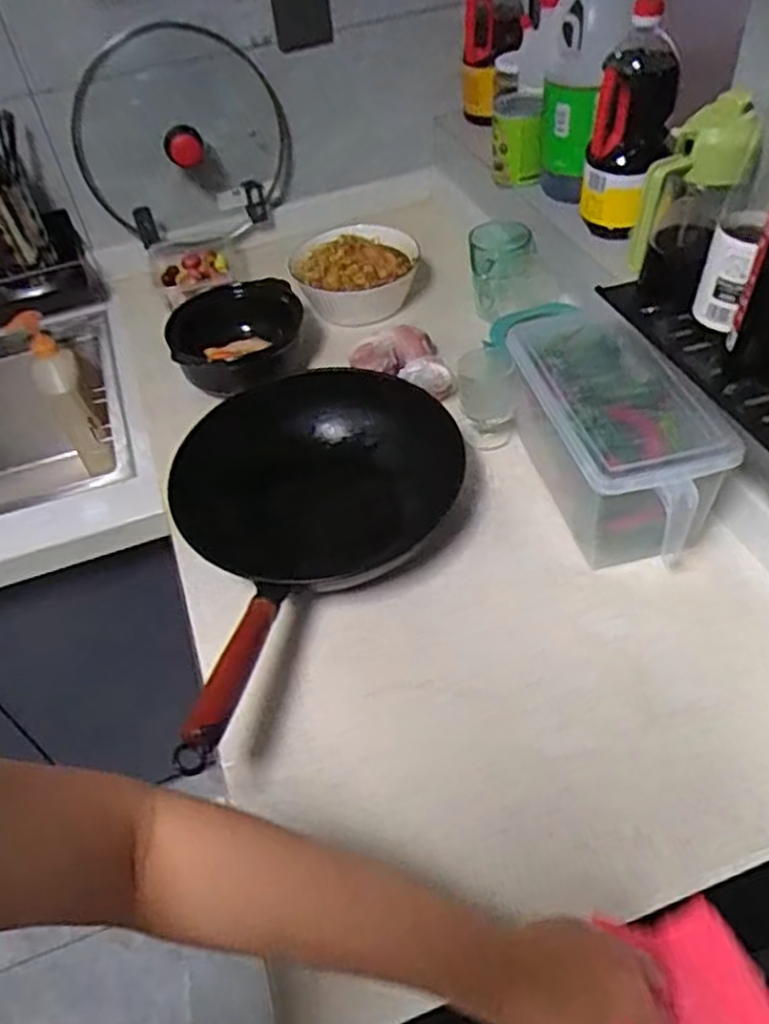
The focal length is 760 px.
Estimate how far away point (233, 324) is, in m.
1.036
